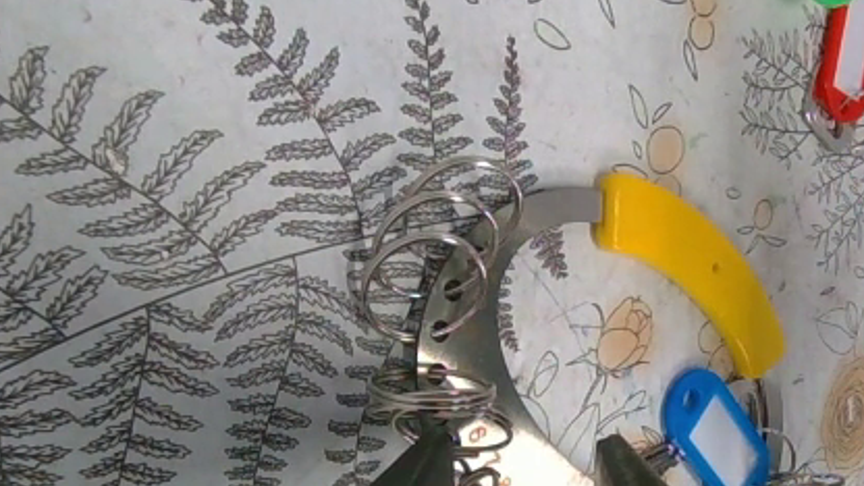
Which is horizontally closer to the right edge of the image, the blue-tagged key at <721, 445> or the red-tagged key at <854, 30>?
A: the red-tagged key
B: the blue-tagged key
A: the red-tagged key
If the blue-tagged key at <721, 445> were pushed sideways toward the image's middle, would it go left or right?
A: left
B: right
A: left
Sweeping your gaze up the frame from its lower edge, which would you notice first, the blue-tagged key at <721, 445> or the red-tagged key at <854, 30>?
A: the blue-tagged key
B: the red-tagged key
A: the blue-tagged key
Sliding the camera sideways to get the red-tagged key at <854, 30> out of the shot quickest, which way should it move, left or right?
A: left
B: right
A: left
